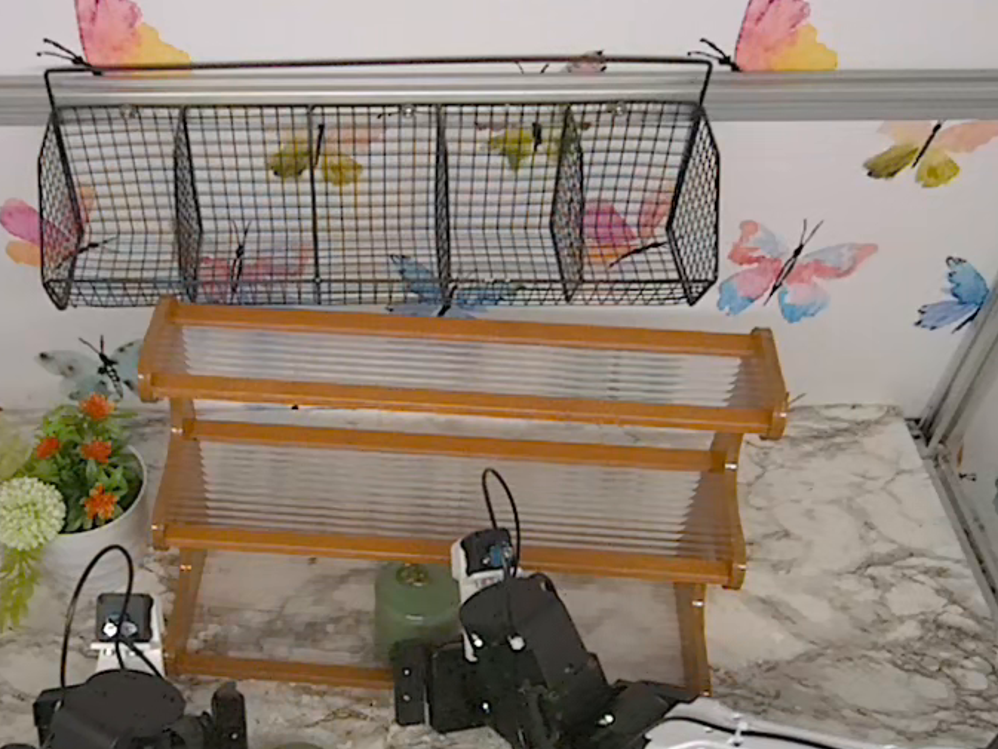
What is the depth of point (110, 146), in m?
0.967
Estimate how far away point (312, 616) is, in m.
1.077
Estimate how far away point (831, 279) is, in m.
1.128
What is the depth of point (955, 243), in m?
1.093
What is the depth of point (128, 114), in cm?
94.4
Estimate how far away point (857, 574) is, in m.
1.111
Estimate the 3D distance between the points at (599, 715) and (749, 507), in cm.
56.5
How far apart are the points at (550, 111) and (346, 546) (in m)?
0.407
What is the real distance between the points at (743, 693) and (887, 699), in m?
0.128
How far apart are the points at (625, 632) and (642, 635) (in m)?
0.019
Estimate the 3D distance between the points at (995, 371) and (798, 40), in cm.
44.9
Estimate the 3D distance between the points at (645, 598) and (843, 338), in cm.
36.0
